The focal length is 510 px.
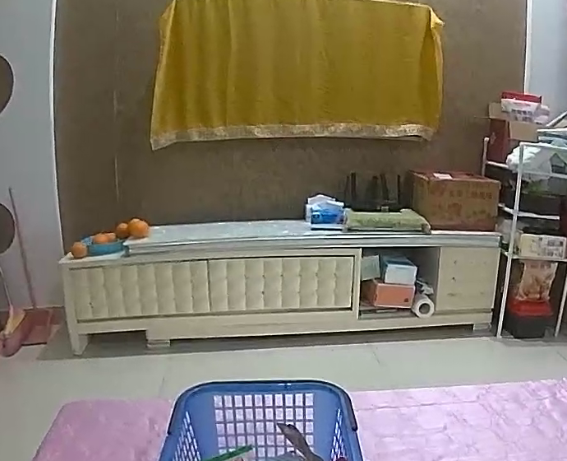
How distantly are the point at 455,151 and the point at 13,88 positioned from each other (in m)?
1.914

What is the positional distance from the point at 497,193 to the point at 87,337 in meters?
1.736

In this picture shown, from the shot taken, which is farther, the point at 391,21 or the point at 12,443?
the point at 391,21

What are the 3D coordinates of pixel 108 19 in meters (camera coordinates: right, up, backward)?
(-0.733, 0.908, -1.892)

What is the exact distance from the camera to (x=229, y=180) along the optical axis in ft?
6.831

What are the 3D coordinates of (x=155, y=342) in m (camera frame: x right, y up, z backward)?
(-0.487, -0.401, -1.830)

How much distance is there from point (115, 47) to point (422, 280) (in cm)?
157.9

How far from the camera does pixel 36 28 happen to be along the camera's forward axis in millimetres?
1848

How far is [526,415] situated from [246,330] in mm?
1306

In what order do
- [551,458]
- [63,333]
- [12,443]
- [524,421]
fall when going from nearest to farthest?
1. [551,458]
2. [524,421]
3. [12,443]
4. [63,333]

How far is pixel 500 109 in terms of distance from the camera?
1983 millimetres

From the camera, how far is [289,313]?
185.2 cm

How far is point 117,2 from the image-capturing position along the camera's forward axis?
187.7 cm

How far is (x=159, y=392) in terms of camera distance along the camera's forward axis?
5.031 ft

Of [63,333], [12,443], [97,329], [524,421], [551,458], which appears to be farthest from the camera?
[63,333]

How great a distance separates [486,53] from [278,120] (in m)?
0.954

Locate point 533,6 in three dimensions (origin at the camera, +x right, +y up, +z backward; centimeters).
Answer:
(107.2, 109.9, -195.7)

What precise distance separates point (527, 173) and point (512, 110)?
1.169 feet

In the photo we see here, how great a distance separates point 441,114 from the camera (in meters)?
2.061

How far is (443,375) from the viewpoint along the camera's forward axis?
159.4 cm

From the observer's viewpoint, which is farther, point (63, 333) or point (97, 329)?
point (63, 333)

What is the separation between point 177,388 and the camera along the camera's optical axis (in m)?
1.548
